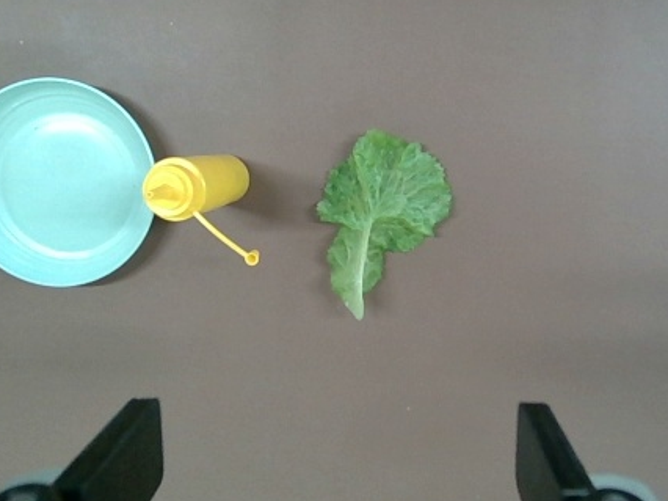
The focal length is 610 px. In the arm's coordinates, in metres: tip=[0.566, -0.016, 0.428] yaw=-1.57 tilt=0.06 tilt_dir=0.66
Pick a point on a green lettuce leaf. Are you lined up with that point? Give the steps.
Green lettuce leaf: pixel (386, 197)
Where the gripper would land: (384, 227)
Error right in the picture: about 0.002 m
Error up in the picture: about 0.029 m
Picture right, in the arm's axes = (cos(yaw), sin(yaw)) = (cos(-1.57), sin(-1.57)) = (0.001, -1.000)
Picture up, in the arm's axes = (-sin(yaw), cos(yaw)) = (1.000, 0.001)
Move = error right * picture right + error up * picture up = 0.002 * (0.001, -1.000) + 0.029 * (1.000, 0.001) = (0.029, -0.002) m
Goal = tip + move = (0.566, -0.016) + (0.029, -0.002) = (0.595, -0.018) m
Distance to move = sqrt(0.029^2 + (-0.002)^2) = 0.029 m
Lined up (within 0.02 m)? 0.029 >= 0.02, so no
